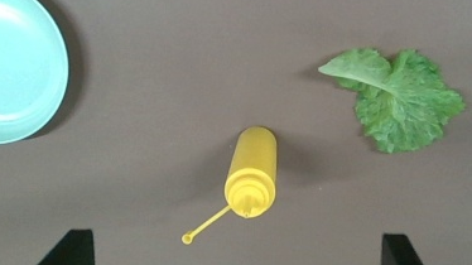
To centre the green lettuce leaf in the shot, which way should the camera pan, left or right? right
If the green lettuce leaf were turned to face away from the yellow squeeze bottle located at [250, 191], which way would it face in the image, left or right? right
